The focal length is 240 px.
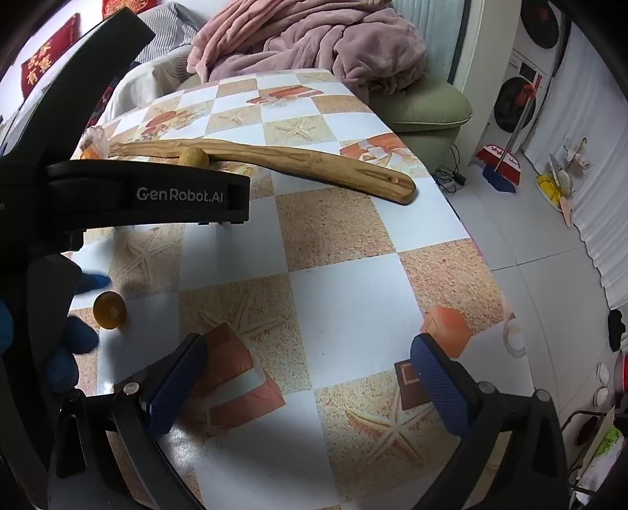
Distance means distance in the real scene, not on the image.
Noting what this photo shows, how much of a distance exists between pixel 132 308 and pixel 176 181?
9.3 centimetres

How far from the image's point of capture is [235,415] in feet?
0.310

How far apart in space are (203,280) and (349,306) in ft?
0.277

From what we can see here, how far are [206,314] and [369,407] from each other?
0.315 ft

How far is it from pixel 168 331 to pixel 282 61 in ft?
1.778

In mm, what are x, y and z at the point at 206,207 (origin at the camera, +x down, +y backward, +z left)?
(-27, -99, 45)

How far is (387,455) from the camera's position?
0.083 meters

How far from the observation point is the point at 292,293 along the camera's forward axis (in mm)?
127

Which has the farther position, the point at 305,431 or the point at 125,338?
the point at 125,338

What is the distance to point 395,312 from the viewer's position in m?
0.120

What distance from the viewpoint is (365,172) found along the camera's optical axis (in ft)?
0.505

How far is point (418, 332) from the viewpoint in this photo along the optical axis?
0.114 m

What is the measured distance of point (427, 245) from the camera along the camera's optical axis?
0.141 meters

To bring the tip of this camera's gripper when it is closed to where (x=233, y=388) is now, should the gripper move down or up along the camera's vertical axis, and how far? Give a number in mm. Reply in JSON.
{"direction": "down", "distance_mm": 21}

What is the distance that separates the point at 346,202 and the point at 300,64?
418mm

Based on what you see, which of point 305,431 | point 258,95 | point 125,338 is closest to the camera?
point 305,431

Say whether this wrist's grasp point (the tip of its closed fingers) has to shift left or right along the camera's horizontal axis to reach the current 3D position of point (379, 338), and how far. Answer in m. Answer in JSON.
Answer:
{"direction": "right", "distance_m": 0.034}

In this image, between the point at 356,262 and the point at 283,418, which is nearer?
the point at 283,418

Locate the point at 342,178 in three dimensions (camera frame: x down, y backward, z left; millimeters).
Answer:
(-61, -158, -24)

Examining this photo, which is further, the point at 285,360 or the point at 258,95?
the point at 258,95

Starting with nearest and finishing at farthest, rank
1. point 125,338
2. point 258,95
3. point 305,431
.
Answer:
1. point 305,431
2. point 125,338
3. point 258,95

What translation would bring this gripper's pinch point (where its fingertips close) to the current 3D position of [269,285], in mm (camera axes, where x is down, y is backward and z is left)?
(-27, -1, 22)

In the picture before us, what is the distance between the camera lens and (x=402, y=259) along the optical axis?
136 millimetres

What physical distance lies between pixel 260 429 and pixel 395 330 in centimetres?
8.2

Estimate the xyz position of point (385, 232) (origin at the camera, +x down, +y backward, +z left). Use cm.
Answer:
(-2.3, -14.6, -4.9)

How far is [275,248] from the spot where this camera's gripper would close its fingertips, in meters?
0.053

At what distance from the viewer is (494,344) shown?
0.107 meters
